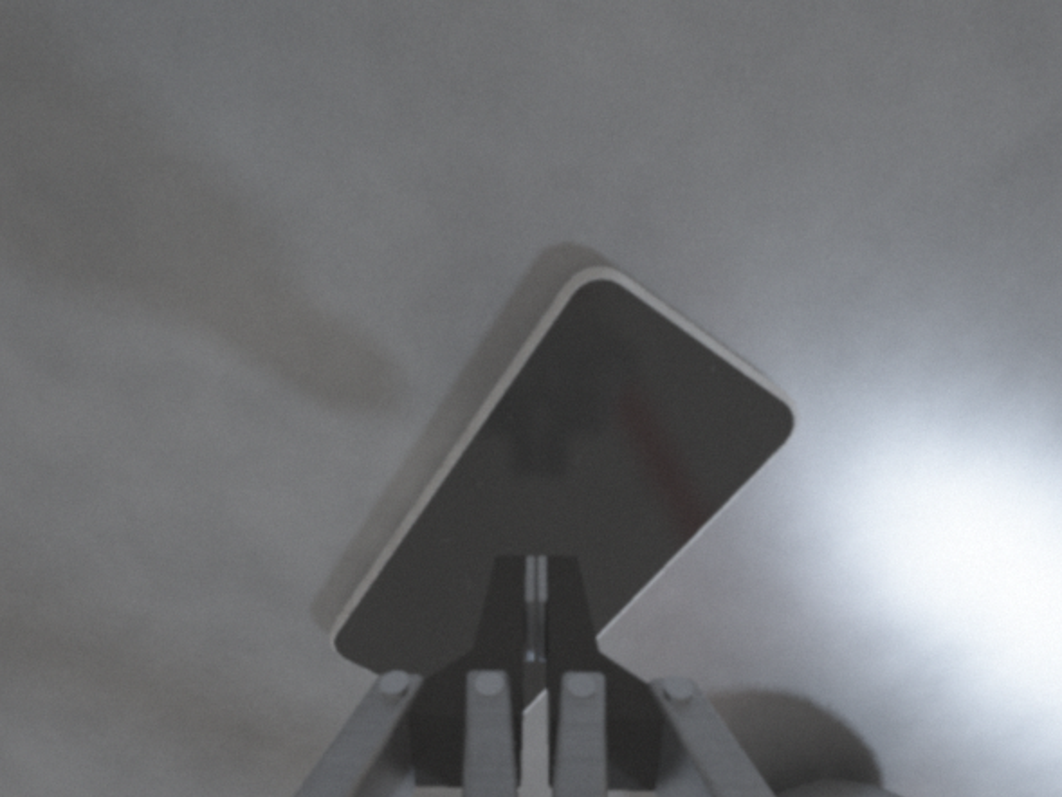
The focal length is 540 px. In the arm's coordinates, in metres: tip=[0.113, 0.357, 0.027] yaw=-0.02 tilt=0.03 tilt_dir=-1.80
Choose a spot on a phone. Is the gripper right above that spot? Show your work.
Phone: at (572, 475)
Where the gripper would land: (537, 508)
Gap right in the picture ≈ 0.010 m
Gap up in the picture ≈ 0.011 m
Picture right, in the arm's axes = (cos(yaw), sin(yaw)) = (cos(-0.02), sin(-0.02)) = (1.000, -0.020)
Picture up, in the arm's axes = (-sin(yaw), cos(yaw)) = (0.020, 1.000)
Move = gap right · picture right + gap up · picture up = 0.010 · (1.000, -0.020) + 0.011 · (0.020, 1.000) = (0.010, 0.011) m
Target = tip + move = (0.113, 0.357) + (0.010, 0.011) = (0.123, 0.368) m
Length of the move = √(0.010² + 0.011²) = 0.015 m
Lined up (within 0.02 m)? 0.015 < 0.02, so yes
